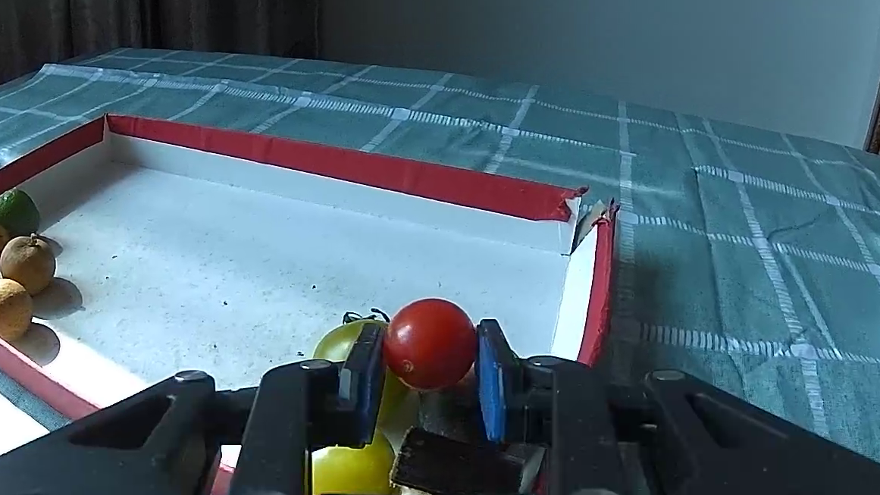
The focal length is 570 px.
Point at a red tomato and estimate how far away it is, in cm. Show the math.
Location: (429, 348)
Opposite edges: (398, 377), (463, 311)
Apparent span = √((463 − 398)² + (377 − 311)²) = 93 px
Real span ≈ 2.2 cm
Depth = focal length × real span / apparent span = 570 × 2.2 / 93 = 13.5 cm
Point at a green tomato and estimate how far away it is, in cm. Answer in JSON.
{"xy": [341, 468], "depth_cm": 13.2}
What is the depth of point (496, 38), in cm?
112.3
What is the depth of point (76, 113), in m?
0.438
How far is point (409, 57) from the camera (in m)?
1.244
